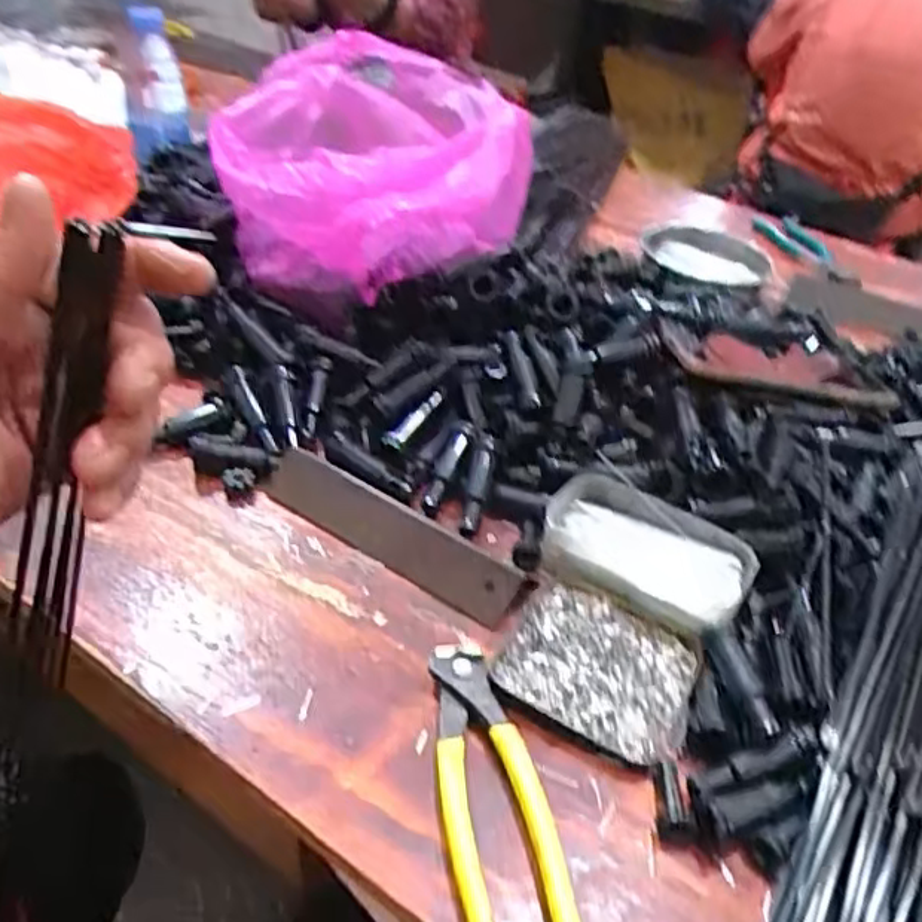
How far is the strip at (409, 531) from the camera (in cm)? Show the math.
Endpoints: (276, 467), (514, 604)
Actual size ≈ 16.8 cm
Size in the image = √((514 − 276)² + (604 − 467)²) = 275 px
Focal length ≈ 880 px
Distance = focal length × actual size ÷ size in the image = 880 × 16.8 ÷ 275 = 53.8 cm
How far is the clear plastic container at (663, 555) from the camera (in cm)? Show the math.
Endpoints: (546, 508), (744, 601)
Actual size ≈ 13.1 cm
Size in the image = √((744 − 546)² + (601 − 508)²) = 219 px
Distance = focal length × actual size ÷ size in the image = 880 × 13.1 ÷ 219 = 52.6 cm
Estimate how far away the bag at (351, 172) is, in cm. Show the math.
Endpoints: (211, 160), (533, 160)
Actual size ≈ 26.4 cm
Size in the image = 533 − 211 = 322 px
Distance = focal length × actual size ÷ size in the image = 880 × 26.4 ÷ 322 = 72.1 cm
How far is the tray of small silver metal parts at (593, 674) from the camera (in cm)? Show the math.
Endpoints: (508, 632), (686, 732)
Actual size ≈ 11.1 cm
Size in the image = √((686 − 508)² + (732 − 632)²) = 204 px
Distance = focal length × actual size ÷ size in the image = 880 × 11.1 ÷ 204 = 47.9 cm
